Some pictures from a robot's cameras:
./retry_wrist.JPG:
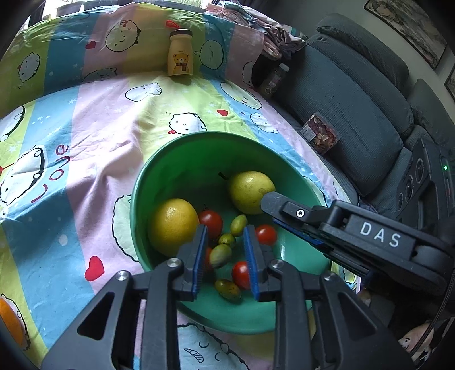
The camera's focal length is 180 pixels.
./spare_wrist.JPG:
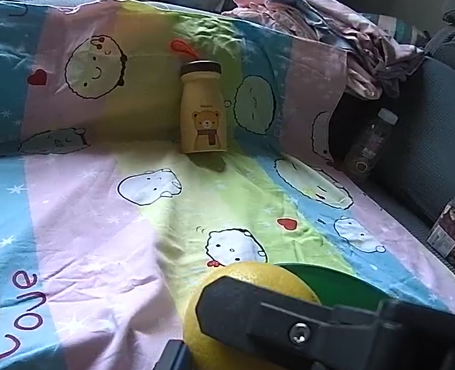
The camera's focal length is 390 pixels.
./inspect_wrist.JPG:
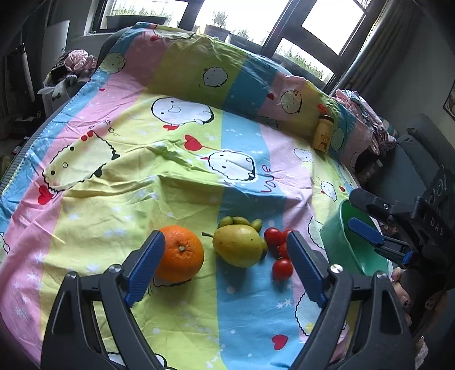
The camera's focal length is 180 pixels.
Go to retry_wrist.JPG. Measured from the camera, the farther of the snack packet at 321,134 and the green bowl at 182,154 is the snack packet.
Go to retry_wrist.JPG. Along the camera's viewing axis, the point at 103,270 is 12.0 cm out.
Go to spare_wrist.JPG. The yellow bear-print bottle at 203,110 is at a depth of 55.2 cm.
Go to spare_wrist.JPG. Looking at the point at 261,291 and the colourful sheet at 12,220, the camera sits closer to the point at 261,291.
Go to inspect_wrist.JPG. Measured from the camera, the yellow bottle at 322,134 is 54.5 cm away.
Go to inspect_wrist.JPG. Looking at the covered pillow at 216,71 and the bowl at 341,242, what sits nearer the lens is the bowl.
